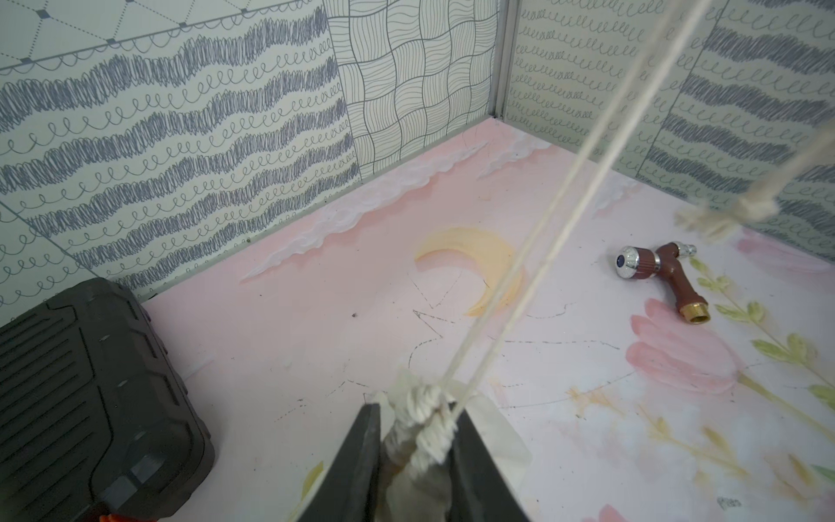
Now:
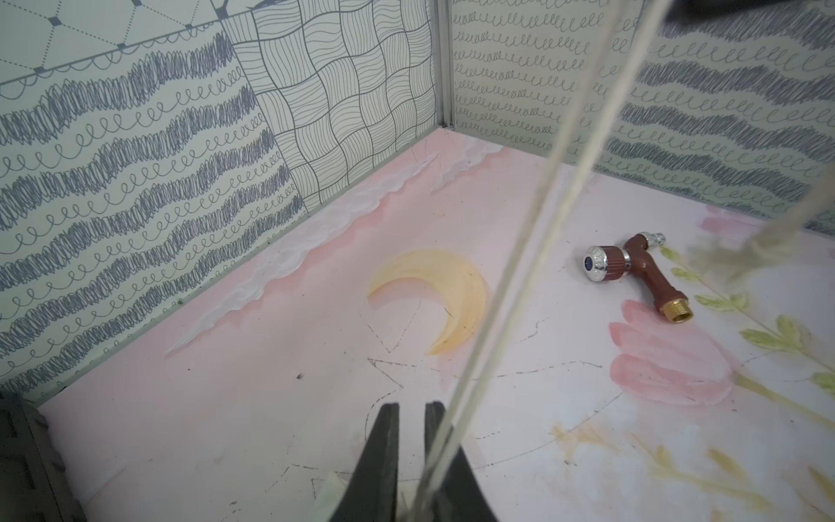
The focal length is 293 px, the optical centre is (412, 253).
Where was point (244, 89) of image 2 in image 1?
[330, 59]
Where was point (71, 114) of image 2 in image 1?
[198, 64]
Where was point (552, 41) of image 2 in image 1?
[617, 48]
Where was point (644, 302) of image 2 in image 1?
[667, 302]
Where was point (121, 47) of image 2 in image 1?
[244, 12]
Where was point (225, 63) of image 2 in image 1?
[319, 34]
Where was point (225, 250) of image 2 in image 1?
[290, 202]
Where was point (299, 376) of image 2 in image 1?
[354, 315]
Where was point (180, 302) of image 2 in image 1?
[249, 240]
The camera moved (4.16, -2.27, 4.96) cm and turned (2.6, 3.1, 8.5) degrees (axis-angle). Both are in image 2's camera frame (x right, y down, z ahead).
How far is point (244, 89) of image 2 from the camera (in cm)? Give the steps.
In image 1: (330, 59)
Lens distortion: small, but non-square pixels can throw off triangulation
Depth by eye ≈ 39.6 cm
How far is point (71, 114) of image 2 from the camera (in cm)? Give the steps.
In image 1: (198, 64)
Lens distortion: small, but non-square pixels can throw off triangulation
Depth by eye ≈ 29.6 cm
